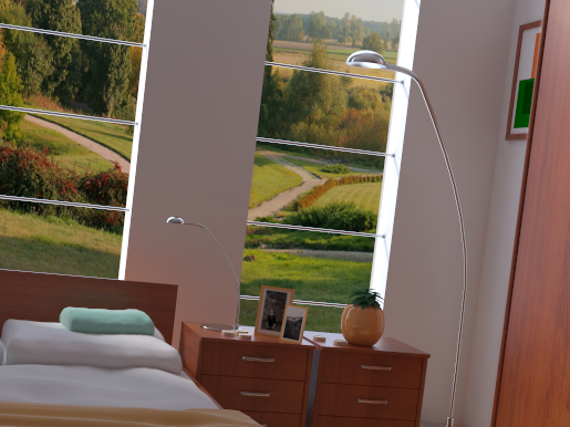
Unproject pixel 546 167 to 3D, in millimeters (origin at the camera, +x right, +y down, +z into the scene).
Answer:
(866, -151, 3348)

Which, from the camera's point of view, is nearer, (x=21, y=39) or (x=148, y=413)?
(x=148, y=413)

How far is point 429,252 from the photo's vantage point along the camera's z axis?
4.56 metres

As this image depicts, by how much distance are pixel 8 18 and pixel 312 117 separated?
2.00 metres

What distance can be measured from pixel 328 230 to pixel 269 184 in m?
1.87

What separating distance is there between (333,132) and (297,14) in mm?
781

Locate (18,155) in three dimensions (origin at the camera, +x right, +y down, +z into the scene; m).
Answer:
(-1.66, -0.36, 6.01)

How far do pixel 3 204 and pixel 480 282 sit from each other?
3.01 meters

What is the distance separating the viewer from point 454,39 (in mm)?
4538

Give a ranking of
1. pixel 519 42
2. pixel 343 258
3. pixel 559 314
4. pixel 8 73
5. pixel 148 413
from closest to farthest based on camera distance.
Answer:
pixel 148 413, pixel 559 314, pixel 519 42, pixel 8 73, pixel 343 258

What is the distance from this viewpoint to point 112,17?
6.14 meters

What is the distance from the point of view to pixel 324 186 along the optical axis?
20.8 feet

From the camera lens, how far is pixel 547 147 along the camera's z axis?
11.0 ft

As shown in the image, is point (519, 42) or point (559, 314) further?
point (519, 42)

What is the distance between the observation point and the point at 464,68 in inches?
179

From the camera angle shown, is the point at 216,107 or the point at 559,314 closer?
the point at 559,314

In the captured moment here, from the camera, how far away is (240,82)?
14.0 feet

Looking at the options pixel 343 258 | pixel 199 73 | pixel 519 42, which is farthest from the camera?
pixel 343 258

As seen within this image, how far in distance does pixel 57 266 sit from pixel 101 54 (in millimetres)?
1361

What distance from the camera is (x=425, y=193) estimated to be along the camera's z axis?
4.54 meters

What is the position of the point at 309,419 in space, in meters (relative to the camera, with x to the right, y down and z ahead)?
(0.09, 0.78, 3.72)

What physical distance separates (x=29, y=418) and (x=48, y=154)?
12.7ft

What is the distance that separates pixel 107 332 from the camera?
3.53 metres
